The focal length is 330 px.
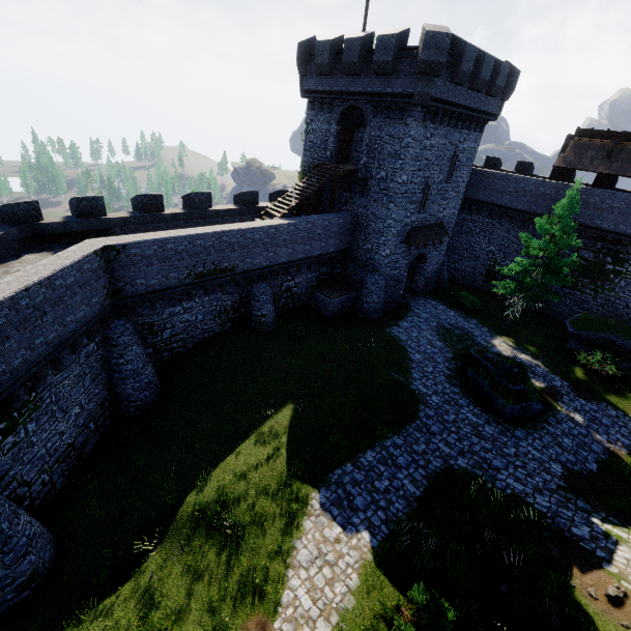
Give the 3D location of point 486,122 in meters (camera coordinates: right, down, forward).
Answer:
(12.60, -14.23, 24.55)

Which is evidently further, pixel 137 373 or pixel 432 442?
pixel 137 373

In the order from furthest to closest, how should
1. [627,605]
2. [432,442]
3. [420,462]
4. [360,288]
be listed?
1. [360,288]
2. [432,442]
3. [420,462]
4. [627,605]

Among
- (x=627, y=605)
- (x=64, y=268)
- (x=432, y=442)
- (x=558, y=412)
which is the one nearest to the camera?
(x=627, y=605)

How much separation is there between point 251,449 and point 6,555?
802 cm

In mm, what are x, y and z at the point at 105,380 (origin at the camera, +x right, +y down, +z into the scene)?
(-10259, 3177, 16076)

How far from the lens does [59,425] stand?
1334 centimetres

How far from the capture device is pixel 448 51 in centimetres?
1732

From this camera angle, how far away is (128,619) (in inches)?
396

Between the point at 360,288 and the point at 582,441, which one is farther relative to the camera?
the point at 360,288

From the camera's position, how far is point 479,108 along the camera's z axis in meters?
22.6

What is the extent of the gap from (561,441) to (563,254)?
60.6 feet

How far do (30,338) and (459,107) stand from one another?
83.8ft

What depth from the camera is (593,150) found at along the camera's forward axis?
83.1 feet

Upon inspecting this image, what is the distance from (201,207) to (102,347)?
10.1 metres

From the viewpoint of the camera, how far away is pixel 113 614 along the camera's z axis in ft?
34.0

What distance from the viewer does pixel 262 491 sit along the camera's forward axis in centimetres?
1268

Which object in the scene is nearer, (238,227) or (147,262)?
(147,262)

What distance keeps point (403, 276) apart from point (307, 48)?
17657 millimetres

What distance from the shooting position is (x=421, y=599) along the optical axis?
30.8 ft

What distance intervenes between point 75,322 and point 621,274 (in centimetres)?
3515

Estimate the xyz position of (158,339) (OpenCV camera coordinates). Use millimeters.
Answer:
(-8717, 1313, 18258)

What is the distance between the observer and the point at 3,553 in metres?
9.85
